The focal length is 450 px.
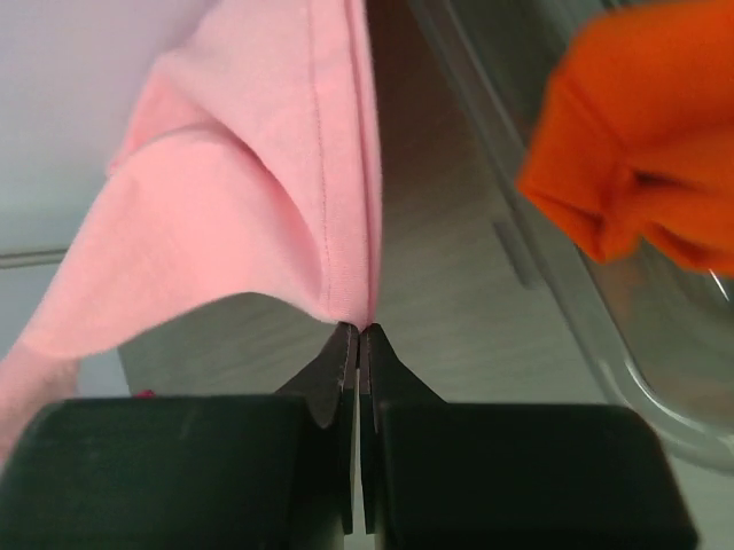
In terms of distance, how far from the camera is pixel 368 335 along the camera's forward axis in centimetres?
12.2

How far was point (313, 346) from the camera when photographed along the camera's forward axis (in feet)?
1.448

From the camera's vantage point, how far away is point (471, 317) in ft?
1.041

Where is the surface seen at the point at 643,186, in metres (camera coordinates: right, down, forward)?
(0.097, -0.031, 0.156)

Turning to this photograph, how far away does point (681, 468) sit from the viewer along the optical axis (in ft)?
0.802

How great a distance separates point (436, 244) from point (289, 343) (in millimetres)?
213

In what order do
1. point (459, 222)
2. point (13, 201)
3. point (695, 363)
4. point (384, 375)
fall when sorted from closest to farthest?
1. point (384, 375)
2. point (695, 363)
3. point (459, 222)
4. point (13, 201)

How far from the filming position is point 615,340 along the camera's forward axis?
25.6cm

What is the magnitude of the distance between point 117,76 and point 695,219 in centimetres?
55.4

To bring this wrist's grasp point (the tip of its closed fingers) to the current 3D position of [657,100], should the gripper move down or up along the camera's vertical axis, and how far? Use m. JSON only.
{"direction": "up", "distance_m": 0.077}

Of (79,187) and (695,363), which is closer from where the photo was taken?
(695,363)

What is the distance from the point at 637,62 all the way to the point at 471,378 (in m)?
0.228

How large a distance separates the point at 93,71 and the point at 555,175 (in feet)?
1.651

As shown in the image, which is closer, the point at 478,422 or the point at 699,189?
the point at 478,422

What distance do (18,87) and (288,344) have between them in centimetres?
38.3

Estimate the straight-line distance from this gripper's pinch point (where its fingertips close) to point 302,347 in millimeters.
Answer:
317

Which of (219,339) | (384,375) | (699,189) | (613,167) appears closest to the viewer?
(384,375)

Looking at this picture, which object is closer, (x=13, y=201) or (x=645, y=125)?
(x=645, y=125)

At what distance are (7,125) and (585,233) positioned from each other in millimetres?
616

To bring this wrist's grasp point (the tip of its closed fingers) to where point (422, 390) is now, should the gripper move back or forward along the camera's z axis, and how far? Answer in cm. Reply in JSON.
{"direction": "back", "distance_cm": 6.1}

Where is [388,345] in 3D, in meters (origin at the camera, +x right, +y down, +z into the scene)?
(0.005, 0.018, 0.114)

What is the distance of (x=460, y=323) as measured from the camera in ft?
1.066

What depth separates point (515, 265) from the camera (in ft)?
0.950

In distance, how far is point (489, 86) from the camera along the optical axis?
0.277 meters

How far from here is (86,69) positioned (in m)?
0.465

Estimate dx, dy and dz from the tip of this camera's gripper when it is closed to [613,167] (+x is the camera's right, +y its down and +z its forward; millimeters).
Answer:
(93, -58, 16)

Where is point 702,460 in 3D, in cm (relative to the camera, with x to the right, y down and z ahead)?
(17.3, 9.6, 23.0)
